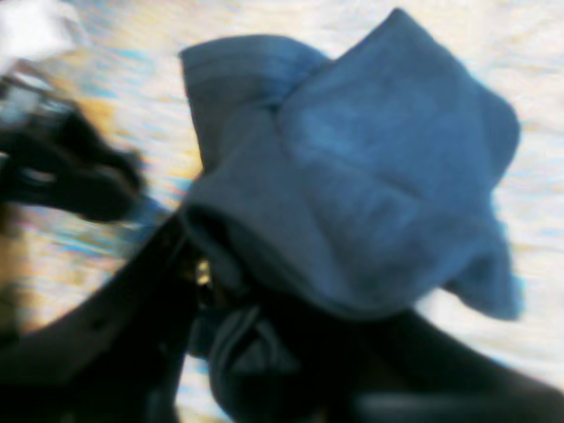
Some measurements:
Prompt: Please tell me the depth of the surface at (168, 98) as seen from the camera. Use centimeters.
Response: 33.5cm.

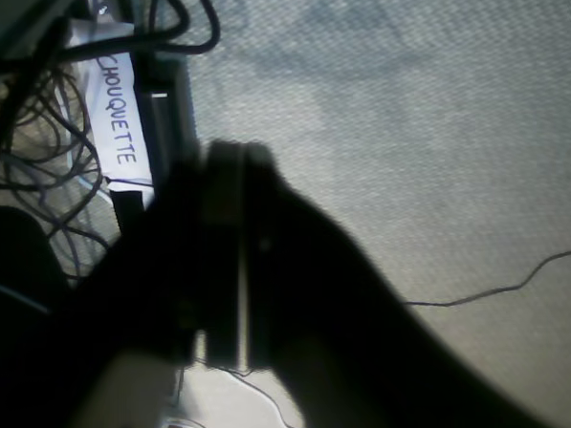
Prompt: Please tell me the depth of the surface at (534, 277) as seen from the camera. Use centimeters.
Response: 82.5cm.

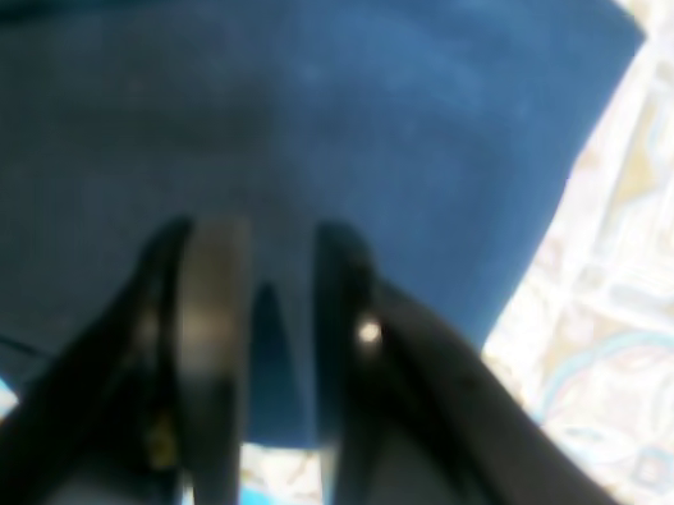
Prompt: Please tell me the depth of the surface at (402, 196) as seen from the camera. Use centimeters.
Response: 19.8cm.

